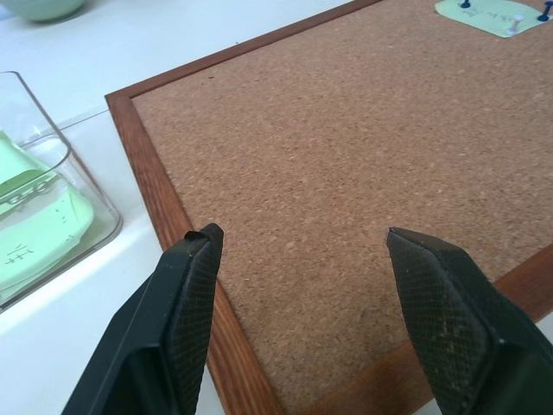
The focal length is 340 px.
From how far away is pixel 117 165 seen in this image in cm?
23.2

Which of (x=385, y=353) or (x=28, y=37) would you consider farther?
(x=28, y=37)

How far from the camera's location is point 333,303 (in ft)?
0.459

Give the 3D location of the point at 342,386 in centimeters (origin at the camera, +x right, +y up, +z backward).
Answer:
(2.3, -6.3, -12.0)

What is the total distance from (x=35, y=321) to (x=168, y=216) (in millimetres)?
82

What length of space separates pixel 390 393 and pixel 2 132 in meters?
0.300

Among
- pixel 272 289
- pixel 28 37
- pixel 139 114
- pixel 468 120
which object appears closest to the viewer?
pixel 272 289

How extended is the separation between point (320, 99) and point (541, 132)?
0.423 feet

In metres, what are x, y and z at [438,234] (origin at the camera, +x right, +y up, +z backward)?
(0.072, -0.011, -0.152)

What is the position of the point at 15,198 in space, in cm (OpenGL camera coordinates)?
(-16.7, 0.8, -21.4)

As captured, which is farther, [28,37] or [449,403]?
[28,37]

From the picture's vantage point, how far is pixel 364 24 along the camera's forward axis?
0.301 m

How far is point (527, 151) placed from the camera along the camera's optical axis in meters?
0.175

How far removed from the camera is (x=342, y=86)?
9.47 inches

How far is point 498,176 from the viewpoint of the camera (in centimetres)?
16.8

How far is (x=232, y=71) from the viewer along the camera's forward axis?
28.1cm

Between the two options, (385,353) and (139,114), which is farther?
(139,114)

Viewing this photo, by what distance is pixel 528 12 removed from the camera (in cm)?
26.9

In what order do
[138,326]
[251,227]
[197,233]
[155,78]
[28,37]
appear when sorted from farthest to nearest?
[28,37] → [155,78] → [251,227] → [197,233] → [138,326]

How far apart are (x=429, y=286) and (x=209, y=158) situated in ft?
0.529

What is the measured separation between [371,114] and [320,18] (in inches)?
6.36

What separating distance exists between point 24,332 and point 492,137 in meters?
0.263

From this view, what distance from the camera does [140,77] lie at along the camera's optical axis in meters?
0.313
